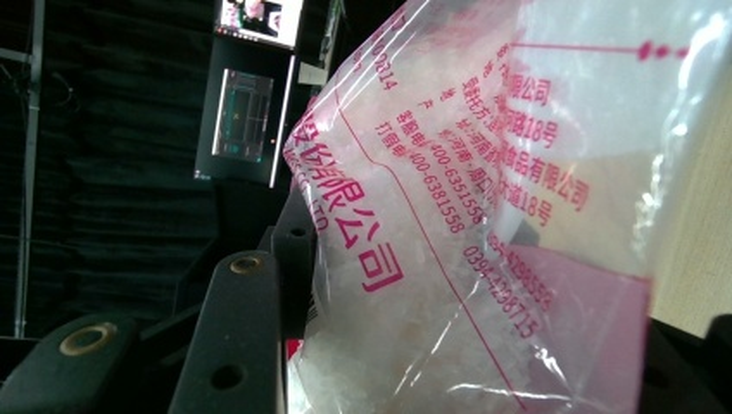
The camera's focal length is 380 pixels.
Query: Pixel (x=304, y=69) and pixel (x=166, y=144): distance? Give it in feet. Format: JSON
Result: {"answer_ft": 2.4}
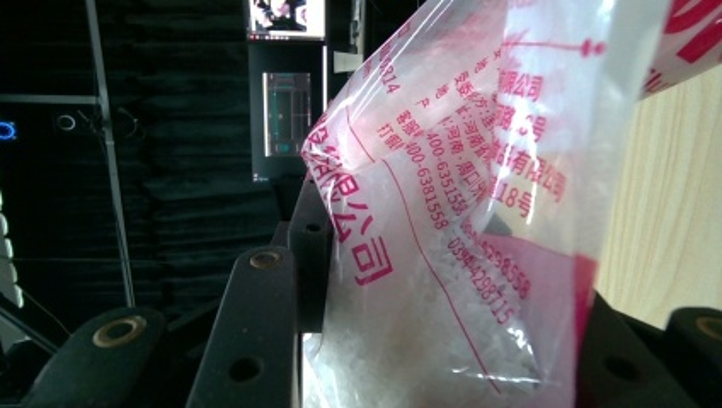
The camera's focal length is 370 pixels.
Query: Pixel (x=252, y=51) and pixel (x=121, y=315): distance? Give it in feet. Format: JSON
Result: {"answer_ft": 5.1}
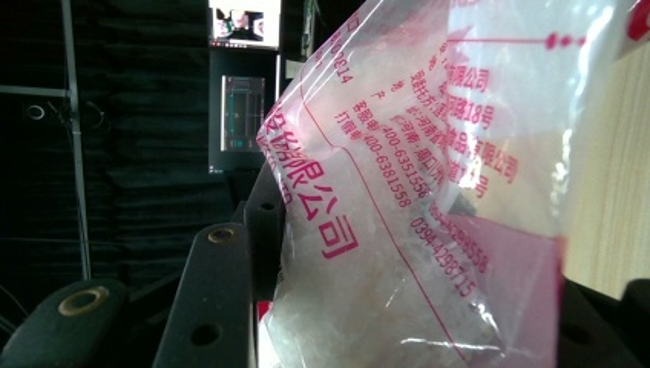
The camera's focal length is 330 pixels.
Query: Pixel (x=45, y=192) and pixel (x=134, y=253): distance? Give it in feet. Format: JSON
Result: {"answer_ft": 1.7}
